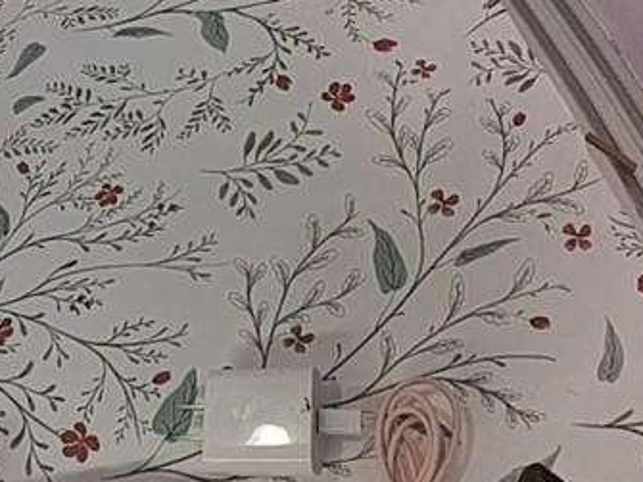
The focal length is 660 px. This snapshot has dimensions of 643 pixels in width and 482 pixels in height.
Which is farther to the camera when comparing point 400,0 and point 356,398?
point 400,0

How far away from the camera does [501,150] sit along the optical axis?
0.295 m

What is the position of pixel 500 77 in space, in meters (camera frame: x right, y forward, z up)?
(0.090, 0.311, 0.079)

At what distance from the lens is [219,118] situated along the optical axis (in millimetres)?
331

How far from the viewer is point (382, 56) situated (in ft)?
1.080

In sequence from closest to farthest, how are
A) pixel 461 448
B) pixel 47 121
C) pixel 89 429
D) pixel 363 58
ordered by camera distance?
pixel 461 448
pixel 89 429
pixel 363 58
pixel 47 121

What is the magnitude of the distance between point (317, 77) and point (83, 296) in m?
0.161

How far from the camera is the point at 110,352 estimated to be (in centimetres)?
28.7

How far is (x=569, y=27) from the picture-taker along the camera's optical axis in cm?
35.4

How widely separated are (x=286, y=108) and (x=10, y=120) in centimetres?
17.3

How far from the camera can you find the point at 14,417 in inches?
11.04

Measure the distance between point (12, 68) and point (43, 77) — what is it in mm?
31

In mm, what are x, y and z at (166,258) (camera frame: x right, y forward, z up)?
(-73, 302, -9)

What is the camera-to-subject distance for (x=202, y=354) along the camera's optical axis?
0.919 feet

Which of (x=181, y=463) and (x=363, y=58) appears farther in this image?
(x=363, y=58)

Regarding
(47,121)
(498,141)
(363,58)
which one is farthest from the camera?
(47,121)

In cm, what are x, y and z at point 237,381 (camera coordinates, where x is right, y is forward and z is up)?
(-3.1, 24.5, -5.4)

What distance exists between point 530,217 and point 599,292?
4.5cm

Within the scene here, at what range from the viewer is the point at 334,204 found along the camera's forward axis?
0.299 metres

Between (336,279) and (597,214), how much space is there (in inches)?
4.73

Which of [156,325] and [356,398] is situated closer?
[356,398]

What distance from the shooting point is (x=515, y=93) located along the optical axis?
30.7 centimetres

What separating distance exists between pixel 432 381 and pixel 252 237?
0.108 metres
